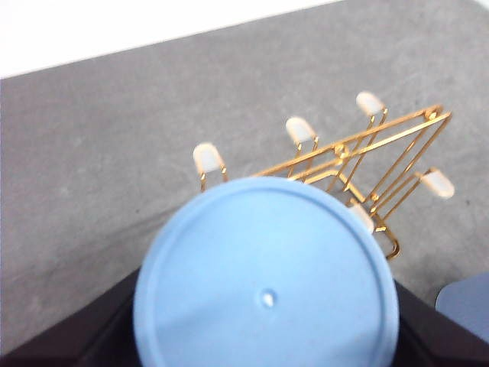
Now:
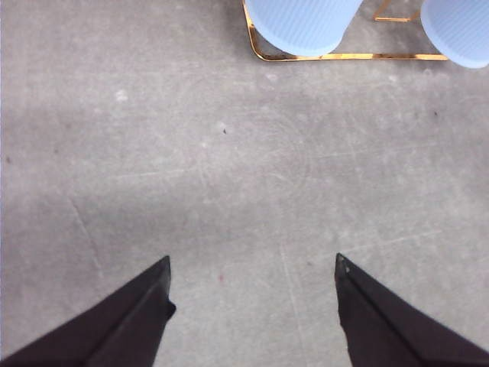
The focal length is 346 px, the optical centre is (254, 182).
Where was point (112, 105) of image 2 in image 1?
out of view
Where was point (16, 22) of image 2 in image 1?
out of view
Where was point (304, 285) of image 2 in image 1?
out of view
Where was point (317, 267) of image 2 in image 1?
out of view
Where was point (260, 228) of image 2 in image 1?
out of view
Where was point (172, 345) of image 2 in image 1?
out of view
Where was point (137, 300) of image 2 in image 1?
on the gripper
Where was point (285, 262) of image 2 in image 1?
out of view
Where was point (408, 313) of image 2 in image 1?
on the gripper
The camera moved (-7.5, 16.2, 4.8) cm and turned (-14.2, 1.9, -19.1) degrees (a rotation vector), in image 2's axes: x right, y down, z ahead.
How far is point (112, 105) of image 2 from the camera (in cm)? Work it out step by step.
Match in image 1: out of view, so can't triangulate
Depth ≈ 25.8 cm
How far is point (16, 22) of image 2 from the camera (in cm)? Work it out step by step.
Match in image 1: out of view, so can't triangulate
Depth ≈ 25.5 cm
